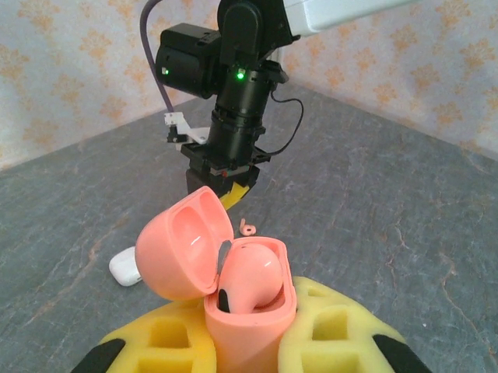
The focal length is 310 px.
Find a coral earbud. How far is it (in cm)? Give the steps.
Pixel: (251, 277)
Opposite edges: (219, 278), (282, 278)
Size in the image = 282 − 219 = 63 px
Actual size ≈ 1.5 cm
Depth = focal length × actual size ÷ size in the image = 310 × 1.5 ÷ 63 = 7.4 cm
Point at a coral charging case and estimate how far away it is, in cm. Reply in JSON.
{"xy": [179, 245], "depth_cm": 6.3}
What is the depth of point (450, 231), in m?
0.447
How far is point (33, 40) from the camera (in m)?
0.484
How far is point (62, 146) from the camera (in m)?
0.587
